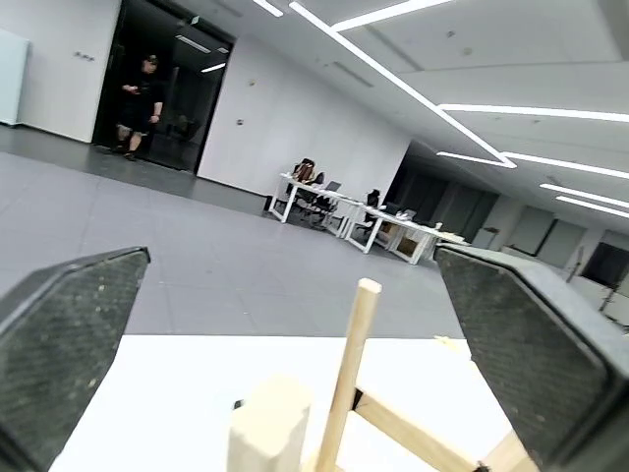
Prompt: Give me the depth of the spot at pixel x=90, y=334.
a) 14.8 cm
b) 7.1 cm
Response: b

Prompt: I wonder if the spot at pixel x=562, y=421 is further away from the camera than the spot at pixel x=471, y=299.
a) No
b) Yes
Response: a

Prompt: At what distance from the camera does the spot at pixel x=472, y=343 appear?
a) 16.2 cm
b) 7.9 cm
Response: b

